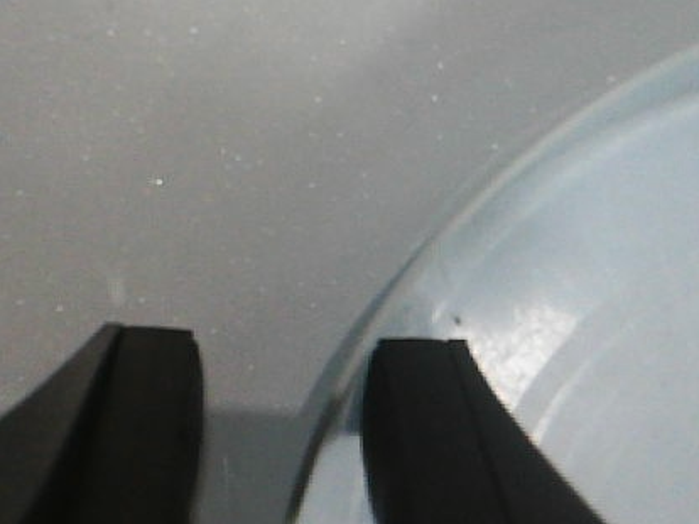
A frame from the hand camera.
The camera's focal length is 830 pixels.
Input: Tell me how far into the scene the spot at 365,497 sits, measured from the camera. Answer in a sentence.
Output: From the lens, the spot at 365,497 is about 13.2 centimeters away.
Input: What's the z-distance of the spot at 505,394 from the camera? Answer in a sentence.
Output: The camera's distance to the spot at 505,394 comes out to 13.1 centimeters.
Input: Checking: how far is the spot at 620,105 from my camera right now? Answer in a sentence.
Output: The spot at 620,105 lies at roughly 12.6 centimeters from the camera.
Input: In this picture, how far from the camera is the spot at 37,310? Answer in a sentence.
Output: Seen from the camera, the spot at 37,310 lies at a depth of 11.7 centimeters.
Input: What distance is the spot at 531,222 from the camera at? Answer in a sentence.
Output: Relative to the camera, the spot at 531,222 sits at a depth of 12.7 centimeters.
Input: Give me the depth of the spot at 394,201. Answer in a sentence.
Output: The spot at 394,201 lies at roughly 12.5 centimeters from the camera.
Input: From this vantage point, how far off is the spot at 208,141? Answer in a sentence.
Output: The spot at 208,141 lies at roughly 11.7 centimeters from the camera.
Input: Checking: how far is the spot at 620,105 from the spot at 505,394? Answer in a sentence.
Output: distance from the spot at 620,105 to the spot at 505,394 is roughly 4.7 centimeters
